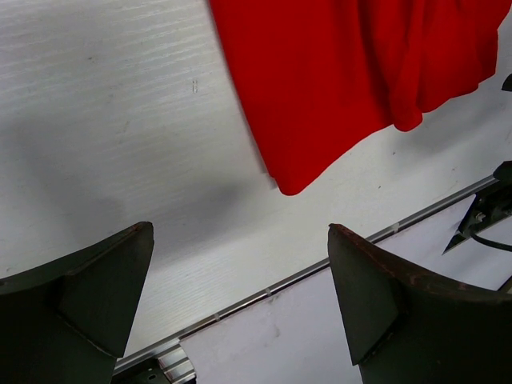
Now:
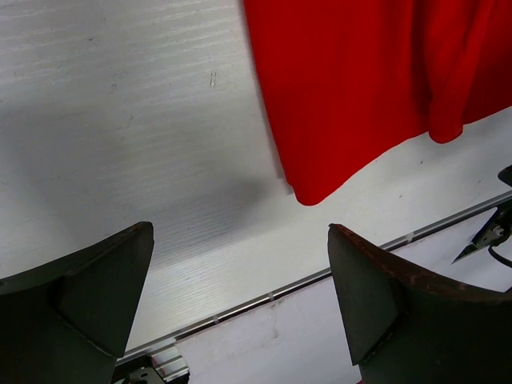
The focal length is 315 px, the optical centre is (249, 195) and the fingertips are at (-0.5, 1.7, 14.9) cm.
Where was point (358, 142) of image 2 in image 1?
[330, 135]
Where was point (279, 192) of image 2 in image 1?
[264, 186]
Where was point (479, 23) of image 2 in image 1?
[416, 25]
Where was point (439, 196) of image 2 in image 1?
[417, 185]
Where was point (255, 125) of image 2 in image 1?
[236, 124]
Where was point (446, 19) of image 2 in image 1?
[387, 23]
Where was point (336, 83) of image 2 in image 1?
[302, 84]
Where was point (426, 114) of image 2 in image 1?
[387, 106]
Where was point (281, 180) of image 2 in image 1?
[264, 174]
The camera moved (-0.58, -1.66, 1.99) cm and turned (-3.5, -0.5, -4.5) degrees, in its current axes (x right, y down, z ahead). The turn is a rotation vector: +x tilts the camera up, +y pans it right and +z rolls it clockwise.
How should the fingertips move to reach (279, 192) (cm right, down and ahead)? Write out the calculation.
Same point in image 1: (264, 186)
Lens distortion: small
With the camera's turn undone = (264, 186) rotated by (3.5, 0.5, 4.5) degrees = (268, 168)
Disparity in y = 168 - 192 = -24 px
Pixels from centre = 168 - 195 = -27 px
Depth = (focal length * move down - pixels from centre * move ahead) / disparity = (315 * (-1.66) - (-27) * 1.99) / (-24) = (-522.9 - (-53.73)) / (-24) = -469.17 / (-24) = 19.5 cm
Right of the camera = (x - centre x) * depth / focal length = (279 - 249) * 19.5 / 315 = 1.9 cm
Down from the camera = (y - centre y) * depth / focal length = (192 - 195) * 19.5 / 315 = -0.2 cm
Offset = (right, down, depth) - fingertips = (1.9, -0.2, 19.5) - (-0.5, 1.7, 14.9) = (2.4, -1.9, 4.6) cm
If I closed now, would that point be between the fingertips? no
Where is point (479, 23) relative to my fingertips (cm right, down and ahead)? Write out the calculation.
Same point in image 1: (416, 25)
Lens distortion: small
With the camera's turn undone = (416, 25) rotated by (3.5, 0.5, 4.5) degrees = (440, 13)
Disparity in x = 440 - 479 = -39 px
Pixels from centre = 440 - 249 = 191 px
Depth = (focal length * move right - pixels from centre * move ahead) / disparity = (315 * (-0.58) - 191 * 1.99) / (-39) = (-182.7 - 380.09) / (-39) = -562.79 / (-39) = 14.4 cm
Right of the camera = (x - centre x) * depth / focal length = (479 - 249) * 14.4 / 315 = 10.5 cm
Down from the camera = (y - centre y) * depth / focal length = (23 - 195) * 14.4 / 315 = -7.9 cm
Offset = (right, down, depth) - fingertips = (10.5, -7.9, 14.4) - (-0.5, 1.7, 14.9) = (11.0, -9.6, -0.5) cm
If I closed now, would that point be between the fingertips? no
